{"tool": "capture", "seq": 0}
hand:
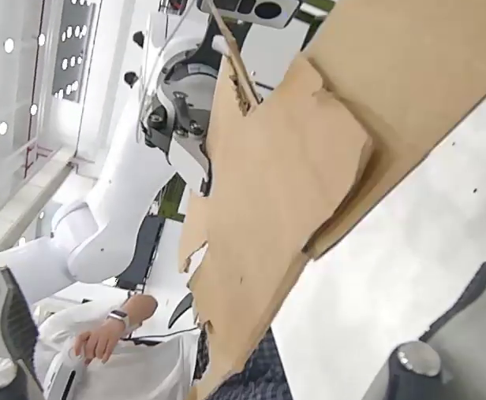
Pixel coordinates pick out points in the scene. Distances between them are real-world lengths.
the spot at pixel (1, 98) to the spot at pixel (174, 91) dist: 675.6 centimetres
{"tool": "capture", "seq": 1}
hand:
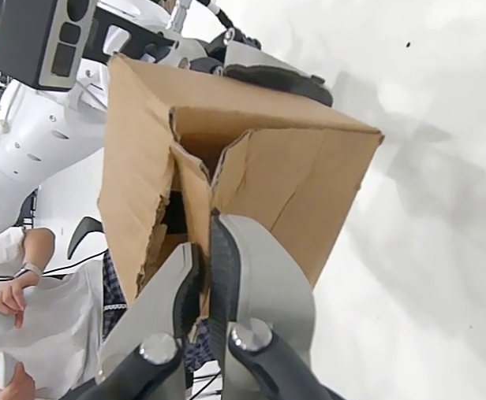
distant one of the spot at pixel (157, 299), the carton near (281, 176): The carton near (281, 176)
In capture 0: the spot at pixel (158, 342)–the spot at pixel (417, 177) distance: 89.6 centimetres
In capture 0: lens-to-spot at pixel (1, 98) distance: 569.6 centimetres
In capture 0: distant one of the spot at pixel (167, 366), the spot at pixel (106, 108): The spot at pixel (106, 108)
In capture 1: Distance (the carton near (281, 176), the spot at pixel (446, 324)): 15.6 centimetres
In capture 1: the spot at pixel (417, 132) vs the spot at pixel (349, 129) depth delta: 8.8 centimetres
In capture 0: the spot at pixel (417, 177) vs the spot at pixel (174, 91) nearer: The spot at pixel (174, 91)
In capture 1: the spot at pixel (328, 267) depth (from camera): 30.5 centimetres
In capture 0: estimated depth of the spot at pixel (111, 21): 633.8 centimetres
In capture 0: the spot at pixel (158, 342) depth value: 103.1 centimetres
